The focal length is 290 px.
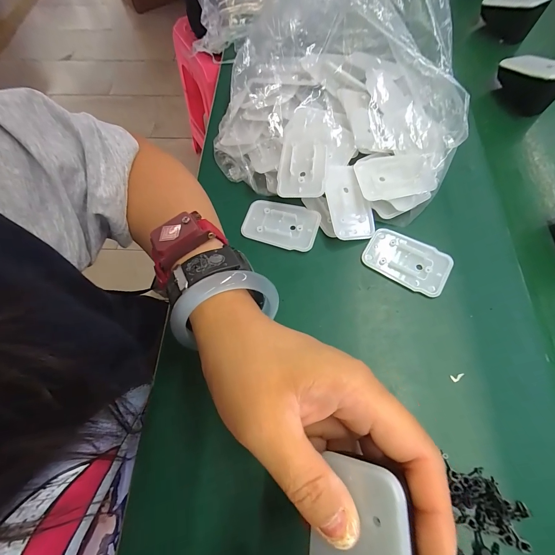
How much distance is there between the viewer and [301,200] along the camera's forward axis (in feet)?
0.900

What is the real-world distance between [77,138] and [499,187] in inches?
14.30

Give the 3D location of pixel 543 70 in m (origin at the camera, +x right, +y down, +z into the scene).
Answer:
(0.281, -0.219, 0.304)

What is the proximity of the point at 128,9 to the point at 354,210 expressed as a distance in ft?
9.153

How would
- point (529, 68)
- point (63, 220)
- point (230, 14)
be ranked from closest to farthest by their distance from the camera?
1. point (63, 220)
2. point (529, 68)
3. point (230, 14)

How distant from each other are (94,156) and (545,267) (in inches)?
14.88

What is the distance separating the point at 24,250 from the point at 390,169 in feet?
0.896

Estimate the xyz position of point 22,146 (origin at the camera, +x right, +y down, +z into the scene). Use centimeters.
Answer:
(-14.7, -7.6, 16.6)

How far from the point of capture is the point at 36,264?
146mm

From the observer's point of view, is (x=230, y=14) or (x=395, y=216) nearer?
(x=395, y=216)

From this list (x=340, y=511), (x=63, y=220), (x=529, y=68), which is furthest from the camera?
(x=529, y=68)

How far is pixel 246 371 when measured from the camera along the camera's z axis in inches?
4.93

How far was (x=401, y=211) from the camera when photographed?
0.854 ft

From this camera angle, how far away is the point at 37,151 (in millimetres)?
167

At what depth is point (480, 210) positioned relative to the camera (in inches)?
10.33

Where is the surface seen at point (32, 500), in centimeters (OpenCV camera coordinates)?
(-11.2, 10.2, 13.1)

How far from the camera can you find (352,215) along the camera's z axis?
0.845 ft

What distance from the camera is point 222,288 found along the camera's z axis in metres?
0.160

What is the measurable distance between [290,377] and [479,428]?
0.538ft

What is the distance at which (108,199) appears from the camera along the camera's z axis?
210 millimetres

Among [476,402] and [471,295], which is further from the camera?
[471,295]

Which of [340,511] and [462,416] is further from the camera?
[462,416]

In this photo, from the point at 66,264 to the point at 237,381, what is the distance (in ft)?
0.398
